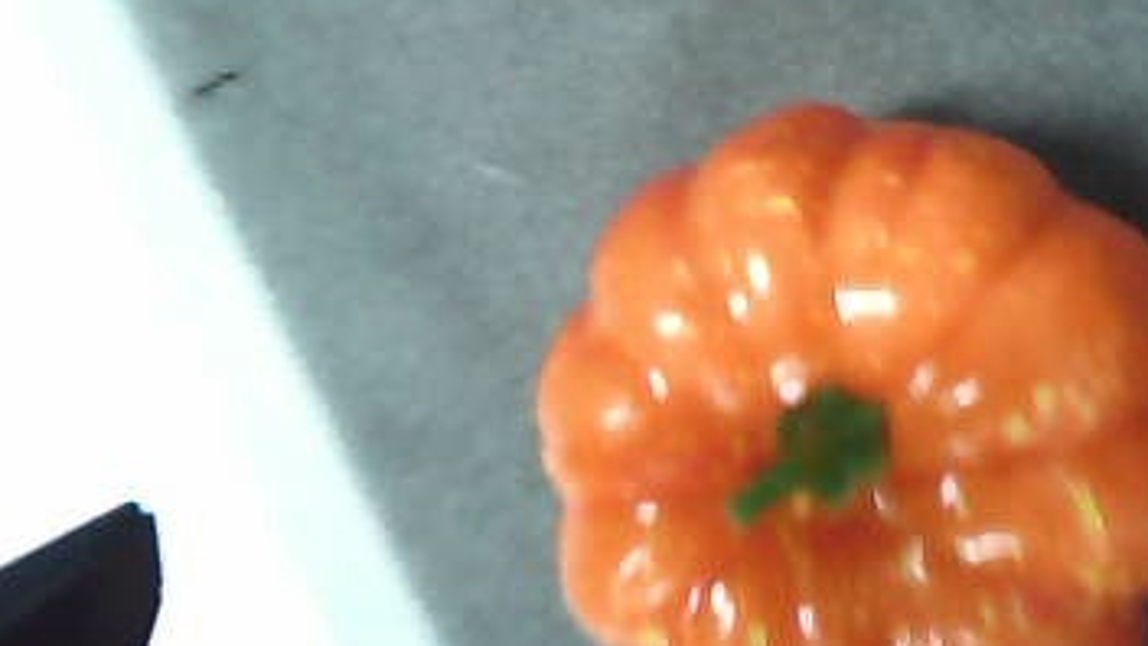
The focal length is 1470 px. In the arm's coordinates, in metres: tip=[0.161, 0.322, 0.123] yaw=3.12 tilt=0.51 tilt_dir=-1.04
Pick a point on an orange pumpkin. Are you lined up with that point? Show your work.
Orange pumpkin: at (878, 458)
Going straight down, the gripper lands at: (806, 480)
Offset right in the picture ~ 0.007 m
Offset up in the picture ~ 0.002 m
Picture right, in the arm's axes = (cos(yaw), sin(yaw)) = (cos(3.12), sin(3.12)) = (-1.000, 0.022)
Picture up, in the arm's axes = (-sin(yaw), cos(yaw)) = (-0.022, -1.000)
Move = offset right * picture right + offset up * picture up = 0.007 * (-1.000, 0.022) + 0.002 * (-0.022, -1.000) = (-0.007, -0.002) m
New position = tip + move = (0.161, 0.322) + (-0.007, -0.002) = (0.154, 0.320) m
Length of the move = sqrt((-0.007)**2 + (-0.002)**2) = 0.007 m
Lined up (within 0.02 m)? 0.007 < 0.02, so yes
